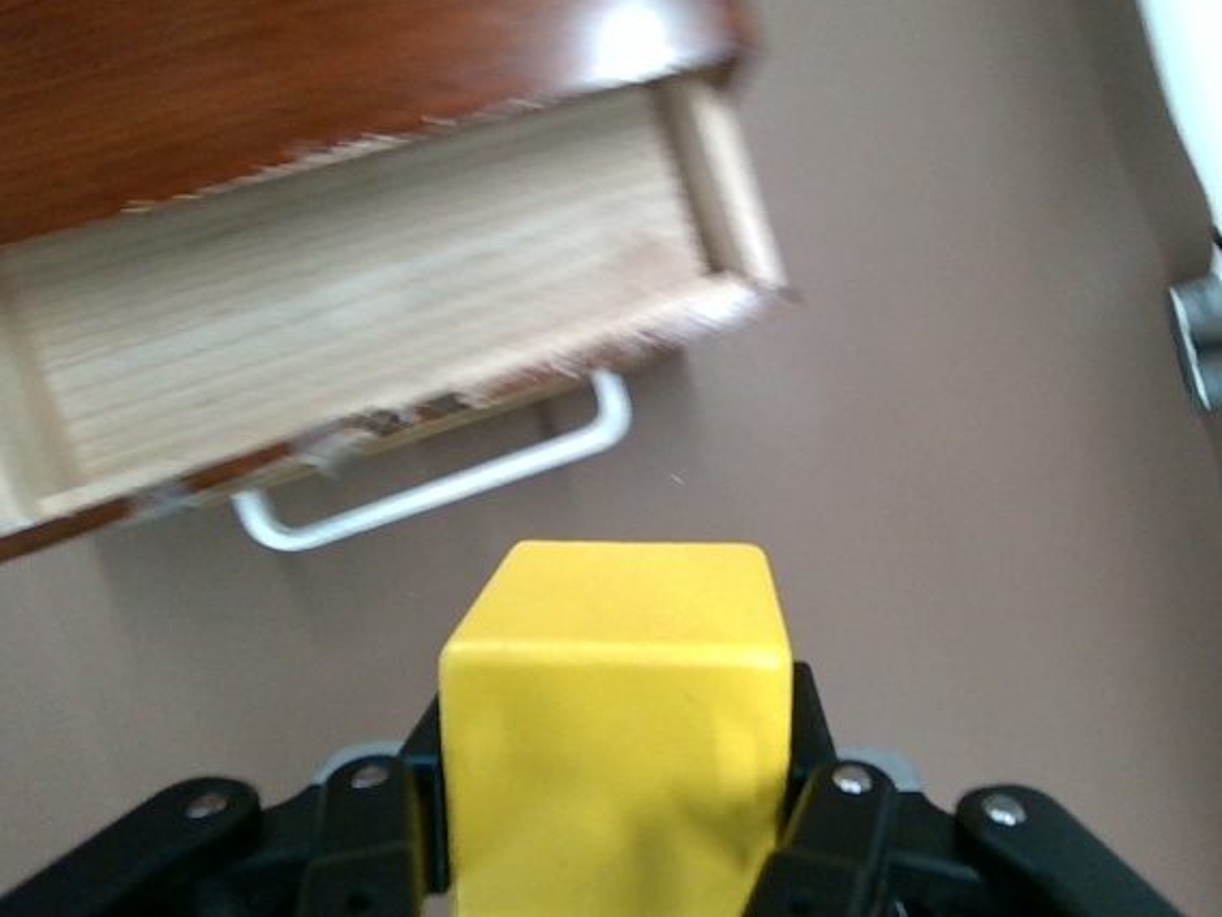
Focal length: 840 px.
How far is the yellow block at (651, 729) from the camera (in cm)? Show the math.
True span ≈ 5.1 cm
Opposite edges: (444, 729), (788, 729)
Span in the image = 788 − 444 = 344 px
Distance from the camera = focal length × true span / span in the image = 840 × 5.1 / 344 = 12.5 cm
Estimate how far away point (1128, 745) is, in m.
0.58
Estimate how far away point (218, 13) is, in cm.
29.9
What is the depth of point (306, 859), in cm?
10.4
